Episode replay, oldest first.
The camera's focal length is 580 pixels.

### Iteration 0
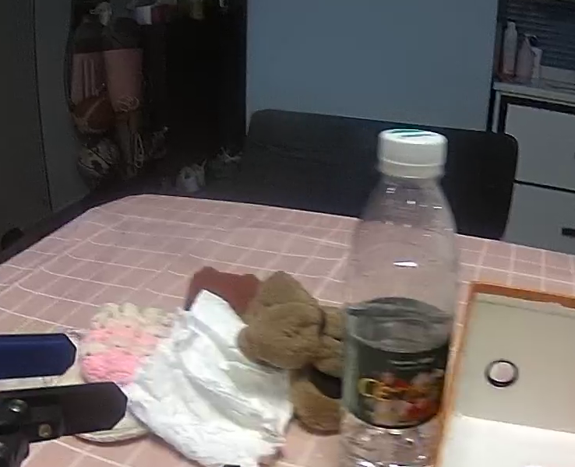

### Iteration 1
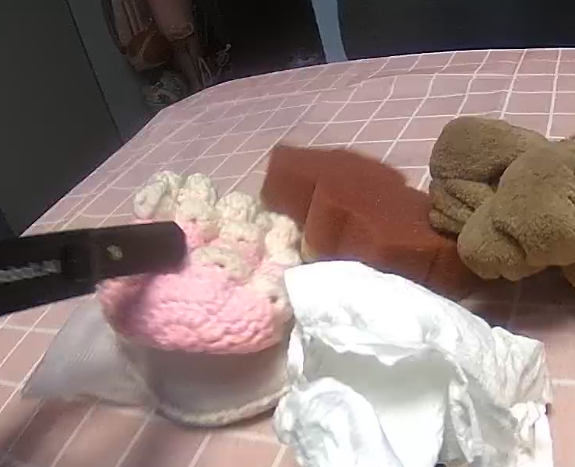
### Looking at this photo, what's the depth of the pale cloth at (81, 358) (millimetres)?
310 mm

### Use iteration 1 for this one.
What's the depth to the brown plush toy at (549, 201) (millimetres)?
195 mm

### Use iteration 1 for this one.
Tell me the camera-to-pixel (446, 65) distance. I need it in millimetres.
561 mm

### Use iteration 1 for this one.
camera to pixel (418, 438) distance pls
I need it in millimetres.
131 mm

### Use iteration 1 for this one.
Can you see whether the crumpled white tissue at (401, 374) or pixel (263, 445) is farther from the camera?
pixel (263, 445)

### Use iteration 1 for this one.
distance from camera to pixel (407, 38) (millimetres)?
655 mm

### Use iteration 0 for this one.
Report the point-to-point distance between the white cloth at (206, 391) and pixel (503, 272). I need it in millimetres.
391 mm

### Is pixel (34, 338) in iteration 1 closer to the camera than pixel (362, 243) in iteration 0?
no

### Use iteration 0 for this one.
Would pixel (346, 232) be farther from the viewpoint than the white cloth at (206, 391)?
yes

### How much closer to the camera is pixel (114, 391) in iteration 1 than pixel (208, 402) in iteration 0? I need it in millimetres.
101 mm

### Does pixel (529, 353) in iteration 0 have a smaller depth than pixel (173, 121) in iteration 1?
yes

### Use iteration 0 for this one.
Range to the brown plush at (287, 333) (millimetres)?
388 mm

